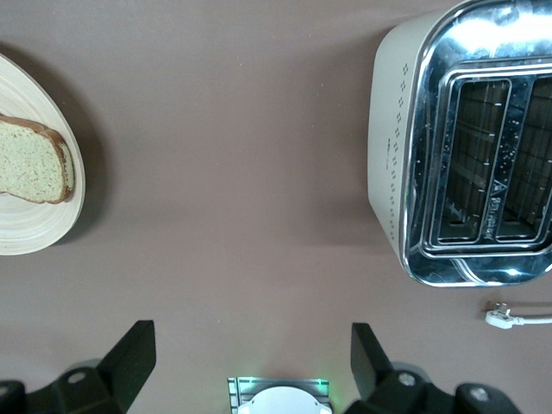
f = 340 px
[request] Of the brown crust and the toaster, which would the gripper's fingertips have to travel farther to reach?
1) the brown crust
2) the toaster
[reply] 1) the brown crust
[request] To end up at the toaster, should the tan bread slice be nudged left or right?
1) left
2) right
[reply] 2) right
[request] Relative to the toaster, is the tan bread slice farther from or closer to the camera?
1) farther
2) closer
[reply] 1) farther
